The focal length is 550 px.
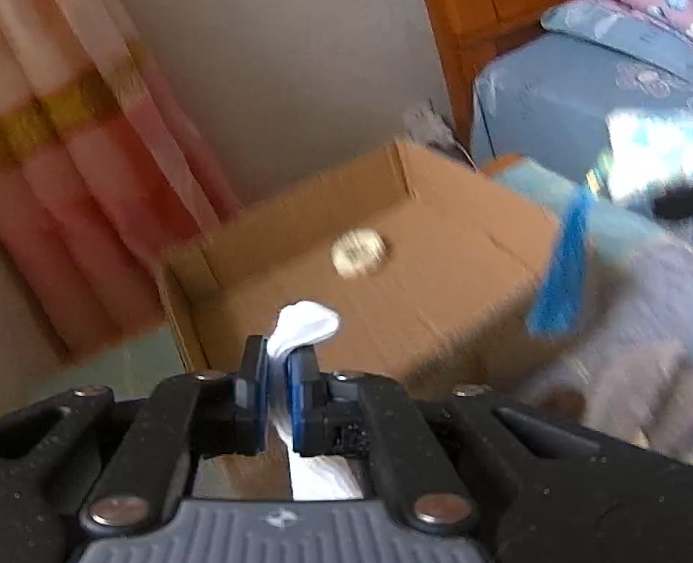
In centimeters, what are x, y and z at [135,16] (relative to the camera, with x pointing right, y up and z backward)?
(-40.3, 51.2, -92.0)

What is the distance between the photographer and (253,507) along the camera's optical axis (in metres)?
0.064

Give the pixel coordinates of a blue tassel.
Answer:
(559, 270)

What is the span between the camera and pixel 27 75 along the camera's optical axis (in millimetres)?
563

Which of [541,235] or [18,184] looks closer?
[541,235]

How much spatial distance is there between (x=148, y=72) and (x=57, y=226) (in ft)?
0.924

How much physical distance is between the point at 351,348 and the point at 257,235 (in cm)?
14.9

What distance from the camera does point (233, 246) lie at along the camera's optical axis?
472mm

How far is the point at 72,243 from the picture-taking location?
2.175 ft

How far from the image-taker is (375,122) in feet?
4.099

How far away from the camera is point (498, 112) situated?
105.1 centimetres

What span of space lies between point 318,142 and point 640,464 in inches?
46.97

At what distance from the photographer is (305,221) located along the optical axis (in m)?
0.492

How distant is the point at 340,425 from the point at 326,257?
0.393 meters

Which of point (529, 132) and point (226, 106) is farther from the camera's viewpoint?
point (226, 106)

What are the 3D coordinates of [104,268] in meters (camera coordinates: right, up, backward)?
(-0.326, 0.013, -0.692)

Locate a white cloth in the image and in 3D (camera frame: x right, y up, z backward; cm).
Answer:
(303, 324), at (-1.0, -1.0, -13.2)

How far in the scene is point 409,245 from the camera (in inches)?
18.37

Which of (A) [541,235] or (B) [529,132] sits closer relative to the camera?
(A) [541,235]
